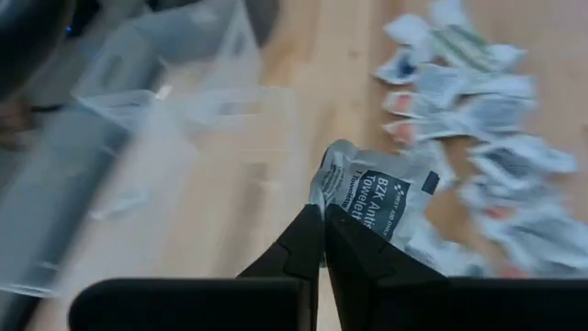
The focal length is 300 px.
If you rotated this photo by 180 degrees, would the small white packet at pixel 442,81 be the lower of the two, compared with the grey packet at pixel 380,185? Format: JSON
=> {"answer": "yes"}
Assuming they are the same real size, which would fill more of this camera's frame, the small white packet at pixel 442,81 or the grey packet at pixel 380,185? Format: JSON
=> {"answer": "the grey packet"}
If the rule is 'grab the small white packet at pixel 442,81 unless it is closer to the camera than the grey packet at pixel 380,185', should the small white packet at pixel 442,81 be grabbed? Format: JSON
=> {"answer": "yes"}
